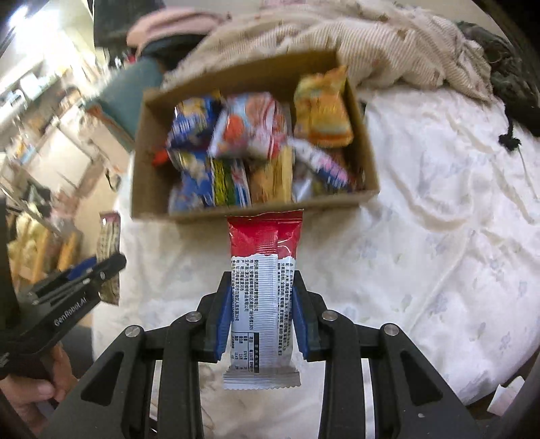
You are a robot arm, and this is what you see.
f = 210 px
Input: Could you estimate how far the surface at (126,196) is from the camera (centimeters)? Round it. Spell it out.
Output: Forty-one centimetres
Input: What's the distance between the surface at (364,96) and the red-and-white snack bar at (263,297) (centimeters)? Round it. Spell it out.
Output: Forty-five centimetres
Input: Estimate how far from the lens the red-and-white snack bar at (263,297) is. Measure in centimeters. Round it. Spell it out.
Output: Ten centimetres
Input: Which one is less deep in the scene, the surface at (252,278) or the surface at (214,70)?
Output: The surface at (252,278)
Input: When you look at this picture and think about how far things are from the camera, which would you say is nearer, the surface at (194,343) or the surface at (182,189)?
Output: The surface at (194,343)
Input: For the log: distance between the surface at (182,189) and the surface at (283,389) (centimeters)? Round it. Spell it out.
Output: Twenty-eight centimetres
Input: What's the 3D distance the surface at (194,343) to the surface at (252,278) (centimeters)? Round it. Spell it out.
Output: Five centimetres
